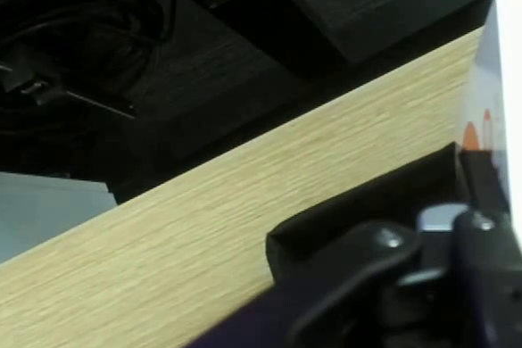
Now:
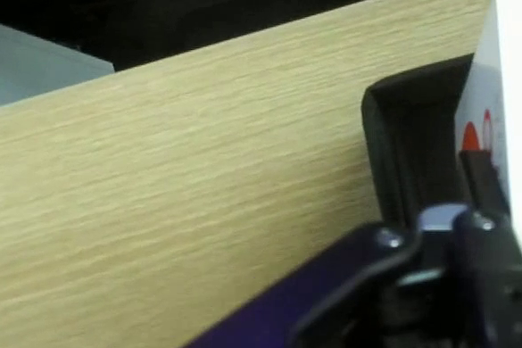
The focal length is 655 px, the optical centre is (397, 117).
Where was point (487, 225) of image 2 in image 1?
on the gripper
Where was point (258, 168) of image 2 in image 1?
[200, 311]
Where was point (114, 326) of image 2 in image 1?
out of view
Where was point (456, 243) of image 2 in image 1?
on the gripper
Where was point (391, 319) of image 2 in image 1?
on the gripper
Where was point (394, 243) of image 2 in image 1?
on the gripper
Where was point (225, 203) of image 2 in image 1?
out of view
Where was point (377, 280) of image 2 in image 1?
on the gripper
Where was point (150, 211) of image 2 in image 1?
out of view
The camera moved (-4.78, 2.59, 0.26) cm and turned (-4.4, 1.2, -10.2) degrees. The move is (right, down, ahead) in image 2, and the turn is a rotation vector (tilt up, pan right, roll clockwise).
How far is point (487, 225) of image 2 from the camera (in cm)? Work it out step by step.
Match in image 1: it moves with the camera, so can't triangulate
Estimated depth ≈ 12.6 cm
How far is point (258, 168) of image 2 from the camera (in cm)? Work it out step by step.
Match in image 1: (200, 311)
Lens distortion: small
With the camera's turn undone = (200, 311) rotated by (4.4, -1.2, 10.2) degrees = (162, 220)
Shift in x = 162 - 258 = -96 px
Pixels from centre = 162 - 397 = -235 px
Depth = (focal length × move right - pixels from centre × move ahead) / shift = (655 × (-4.78) - (-235) × 0.26) / (-96) = (-3130.9 - (-61.1)) / (-96) = -3069.8 / (-96) = 32.0 cm
